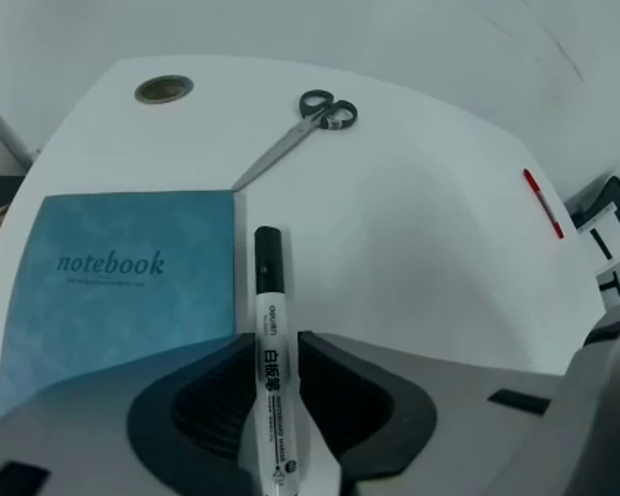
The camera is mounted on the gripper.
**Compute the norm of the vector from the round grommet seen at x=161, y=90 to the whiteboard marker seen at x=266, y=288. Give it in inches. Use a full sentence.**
The straight-line distance between the round grommet seen at x=161, y=90 and the whiteboard marker seen at x=266, y=288 is 10 in.

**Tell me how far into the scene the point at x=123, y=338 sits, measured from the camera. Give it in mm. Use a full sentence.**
The point at x=123, y=338 lies at roughly 83 mm from the camera.

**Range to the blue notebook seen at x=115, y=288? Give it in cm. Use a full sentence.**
From where the picture was taken, the blue notebook seen at x=115, y=288 is about 9 cm away.

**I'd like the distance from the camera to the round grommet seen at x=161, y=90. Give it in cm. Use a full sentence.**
The round grommet seen at x=161, y=90 lies at roughly 18 cm from the camera.

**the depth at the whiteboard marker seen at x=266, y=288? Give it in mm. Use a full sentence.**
The distance between the lens and the whiteboard marker seen at x=266, y=288 is 112 mm.

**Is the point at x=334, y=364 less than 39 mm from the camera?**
no

